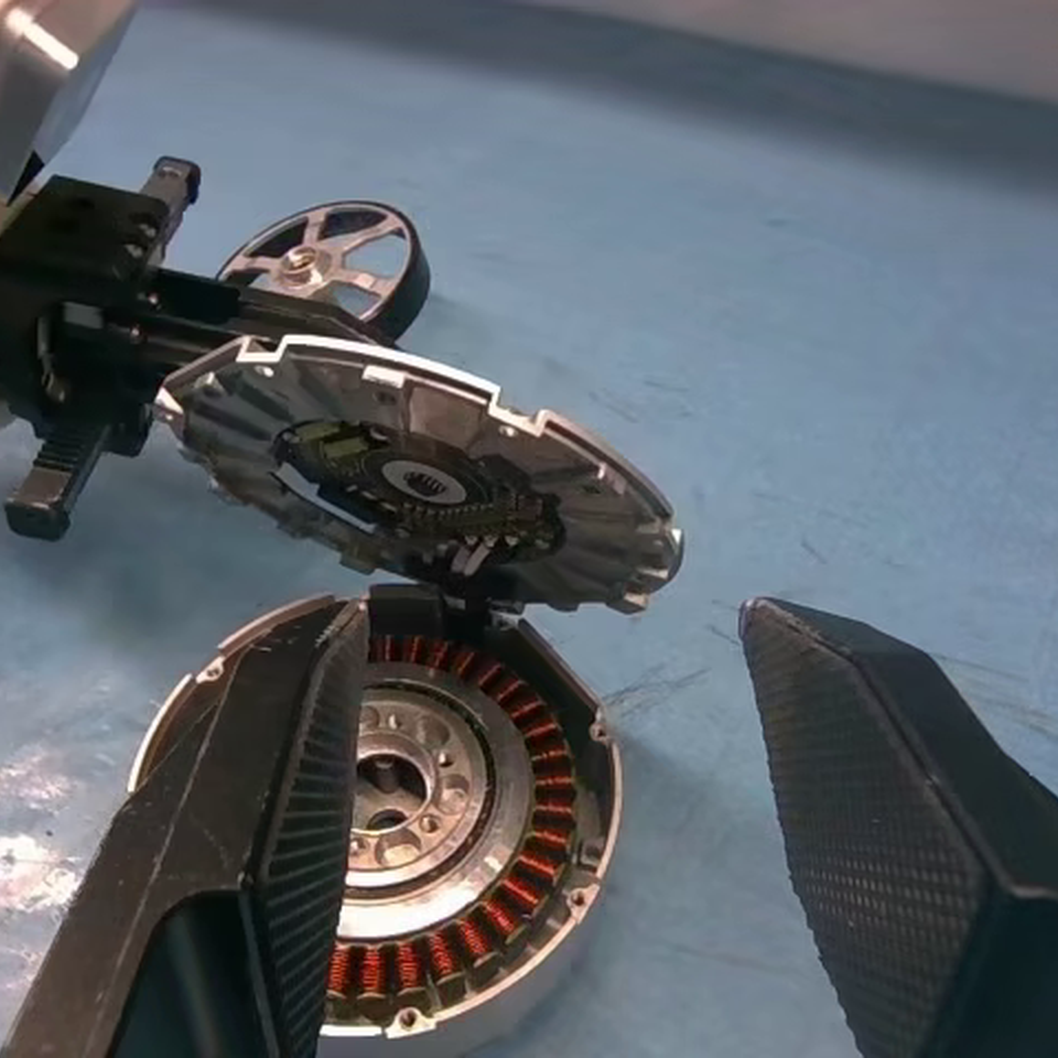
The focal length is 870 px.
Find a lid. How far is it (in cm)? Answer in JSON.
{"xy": [380, 452], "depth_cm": 15.4}
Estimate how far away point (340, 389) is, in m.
0.137
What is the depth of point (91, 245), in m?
0.203
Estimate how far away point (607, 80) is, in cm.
50.7
